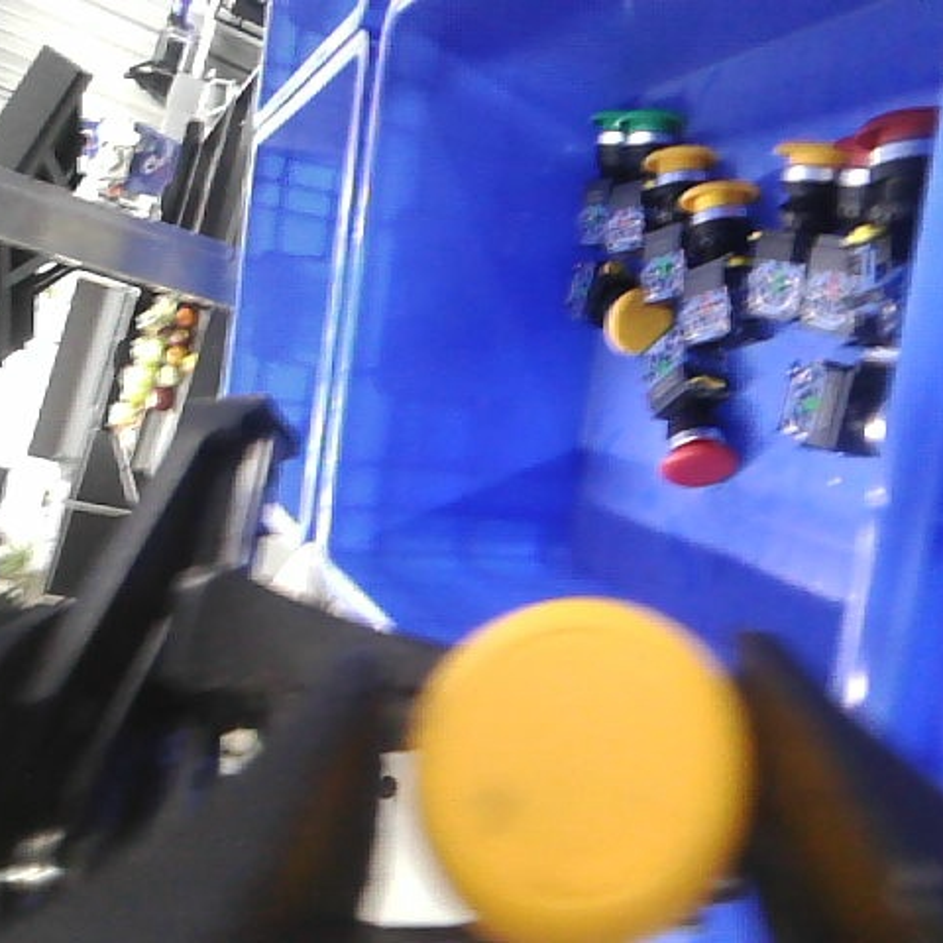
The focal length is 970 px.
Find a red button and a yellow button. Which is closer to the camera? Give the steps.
Red button: pixel (704, 462), depth ≈ 47.1 cm
Yellow button: pixel (582, 735), depth ≈ 9.2 cm
Compare the depths: 9.2 < 47.1
Closer: yellow button
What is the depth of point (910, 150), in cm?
34.7
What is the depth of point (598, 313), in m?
0.571
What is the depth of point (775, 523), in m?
0.449
